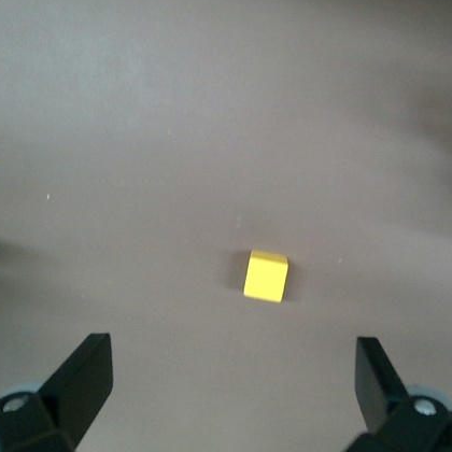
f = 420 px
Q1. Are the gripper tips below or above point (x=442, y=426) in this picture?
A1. above

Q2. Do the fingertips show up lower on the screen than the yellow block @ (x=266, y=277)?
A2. yes

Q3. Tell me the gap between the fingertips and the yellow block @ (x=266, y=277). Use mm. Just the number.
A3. 366

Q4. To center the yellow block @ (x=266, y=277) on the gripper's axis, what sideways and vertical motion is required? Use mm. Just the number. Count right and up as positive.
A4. [15, -85]

